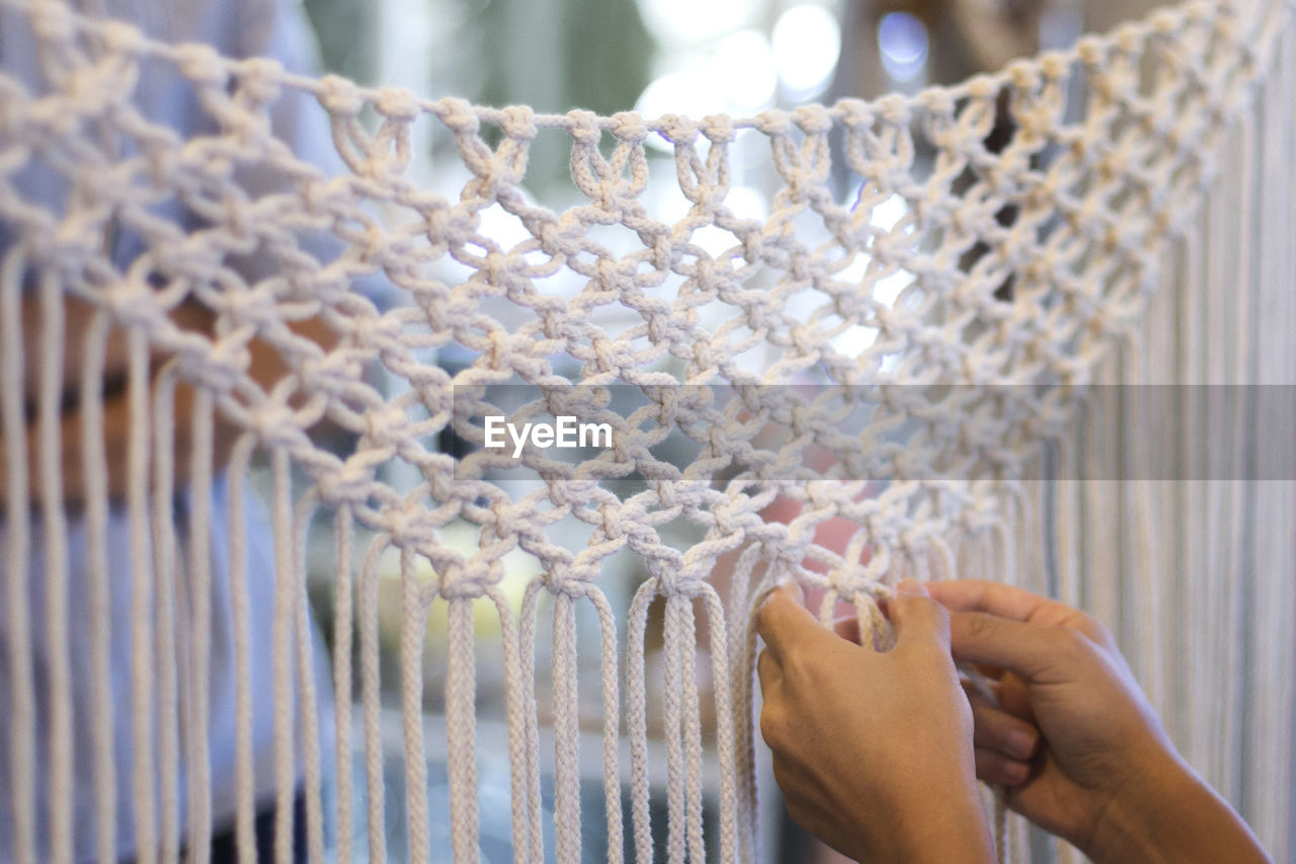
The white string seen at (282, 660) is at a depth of 394 mm.
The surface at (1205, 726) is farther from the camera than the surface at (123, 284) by 215 mm.
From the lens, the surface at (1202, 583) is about 586 mm away.
